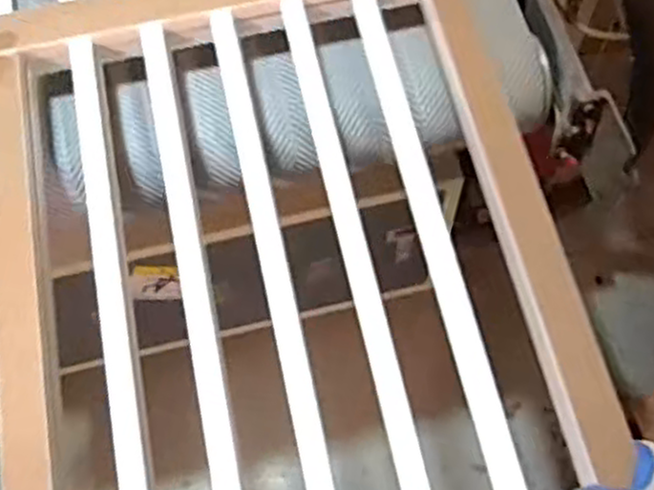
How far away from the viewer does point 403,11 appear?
81.6 cm

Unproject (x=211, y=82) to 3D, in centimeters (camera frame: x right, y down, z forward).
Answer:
(-11.9, -16.5, 78.9)

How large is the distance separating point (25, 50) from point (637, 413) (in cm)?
126.6

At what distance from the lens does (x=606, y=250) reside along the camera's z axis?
172.4 cm

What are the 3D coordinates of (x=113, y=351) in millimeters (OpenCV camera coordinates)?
(-173, 86, 601)

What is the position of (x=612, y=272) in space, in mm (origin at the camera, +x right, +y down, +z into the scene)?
(651, 67, 1717)

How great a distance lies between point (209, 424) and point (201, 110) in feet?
1.129

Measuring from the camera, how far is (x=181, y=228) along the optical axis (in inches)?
25.94

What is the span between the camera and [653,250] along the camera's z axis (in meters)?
1.702

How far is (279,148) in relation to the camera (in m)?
0.792

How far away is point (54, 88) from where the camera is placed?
78.9 cm

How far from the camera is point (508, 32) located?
2.666 feet

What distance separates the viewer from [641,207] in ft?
6.167

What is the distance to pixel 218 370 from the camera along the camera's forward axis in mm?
597
